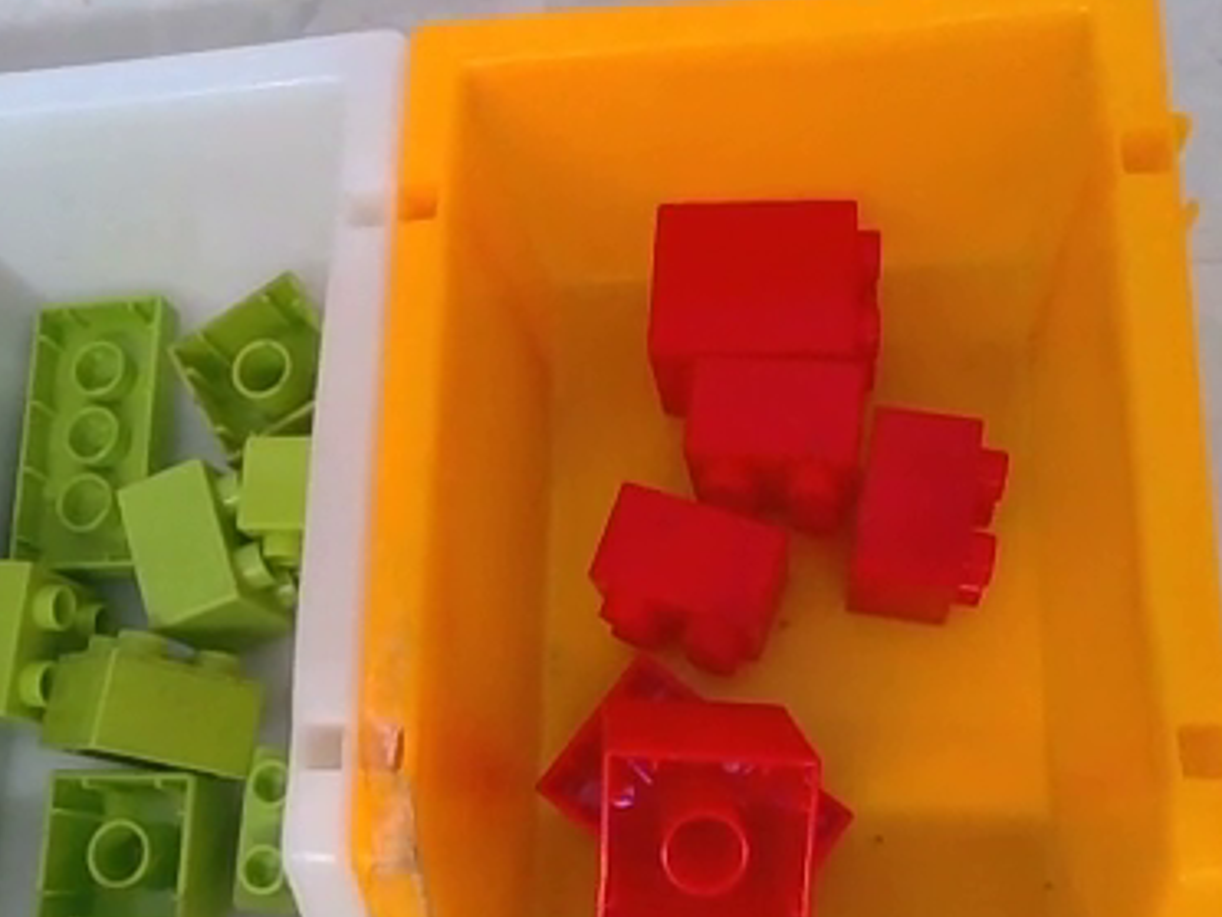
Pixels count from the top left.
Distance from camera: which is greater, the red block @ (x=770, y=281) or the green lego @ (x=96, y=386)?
Seen from the camera, of the red block @ (x=770, y=281) and the green lego @ (x=96, y=386) the further one is the green lego.
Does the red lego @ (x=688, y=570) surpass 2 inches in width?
No.
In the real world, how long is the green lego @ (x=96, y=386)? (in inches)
The estimate for the length of the green lego @ (x=96, y=386) is 2.5 inches.
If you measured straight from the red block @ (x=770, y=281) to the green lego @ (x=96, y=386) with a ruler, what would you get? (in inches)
Measured in 3D, the distance from the red block @ (x=770, y=281) to the green lego @ (x=96, y=386) is 6.1 inches.
